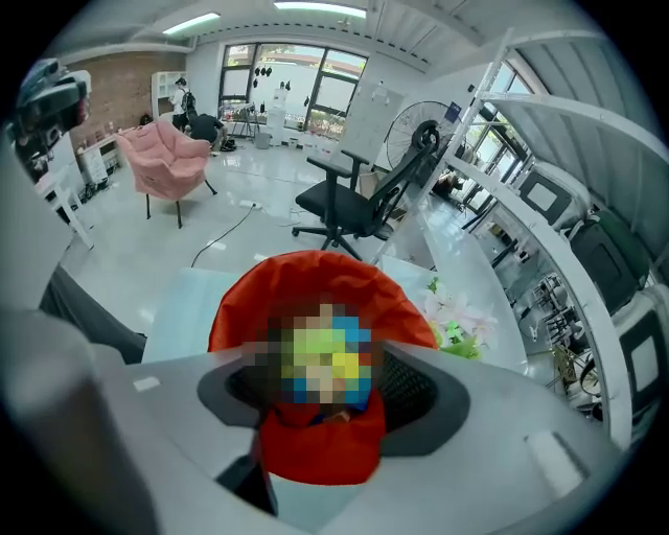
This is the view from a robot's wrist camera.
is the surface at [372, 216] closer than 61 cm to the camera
No
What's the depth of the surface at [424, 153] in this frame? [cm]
54.5 cm
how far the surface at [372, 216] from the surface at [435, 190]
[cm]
374.9 cm
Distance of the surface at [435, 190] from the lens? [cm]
340.7 cm
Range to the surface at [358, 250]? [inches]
58.6 in
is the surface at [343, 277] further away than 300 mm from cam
No
